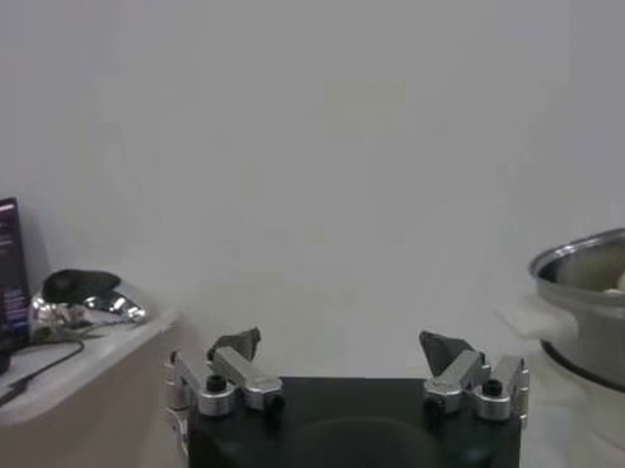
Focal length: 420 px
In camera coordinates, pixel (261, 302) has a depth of 68 cm.
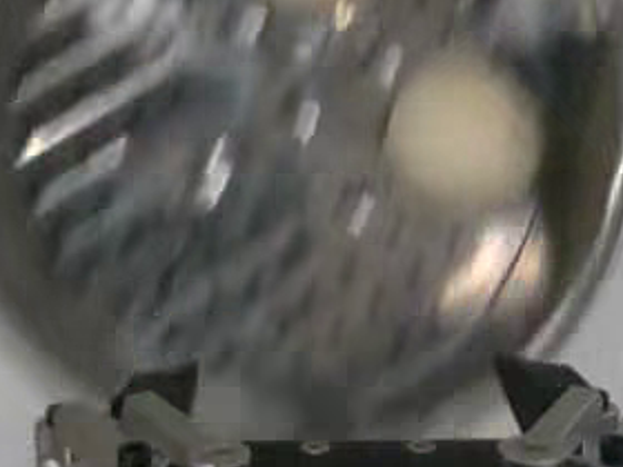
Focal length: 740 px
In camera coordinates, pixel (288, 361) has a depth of 35 cm.
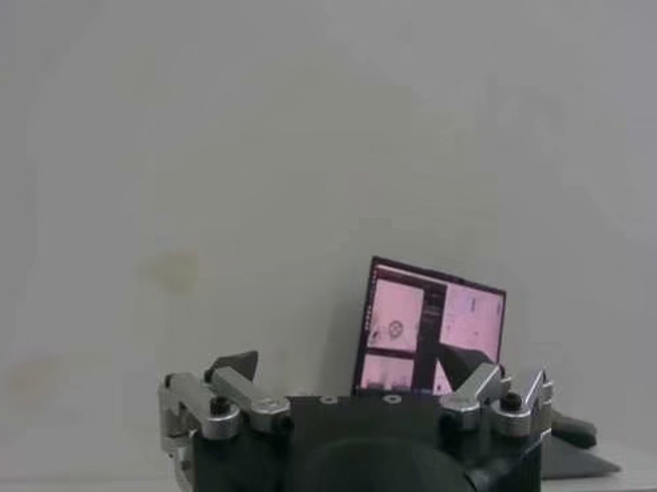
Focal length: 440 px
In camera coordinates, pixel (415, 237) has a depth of 90 cm.
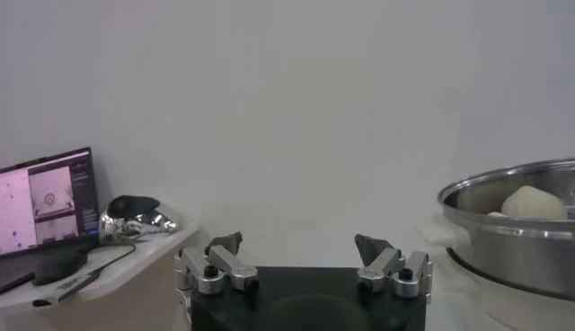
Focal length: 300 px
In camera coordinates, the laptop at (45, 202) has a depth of 71 cm.
